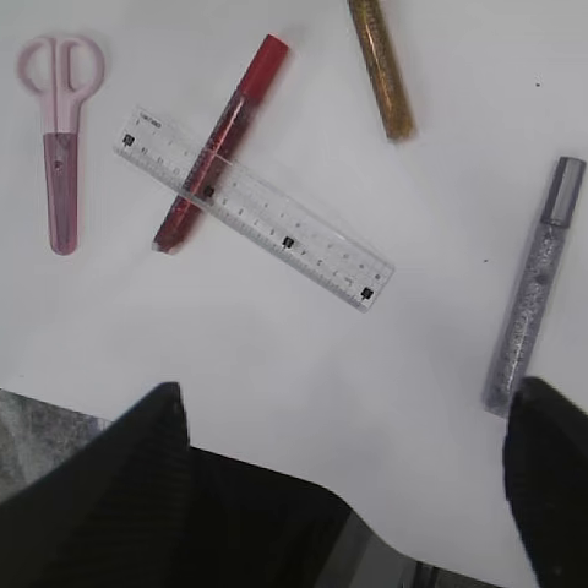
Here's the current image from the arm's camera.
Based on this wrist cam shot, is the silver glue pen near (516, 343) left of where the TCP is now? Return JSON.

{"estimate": false}

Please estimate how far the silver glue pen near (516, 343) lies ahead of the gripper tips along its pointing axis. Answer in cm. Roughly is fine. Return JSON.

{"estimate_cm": 15}

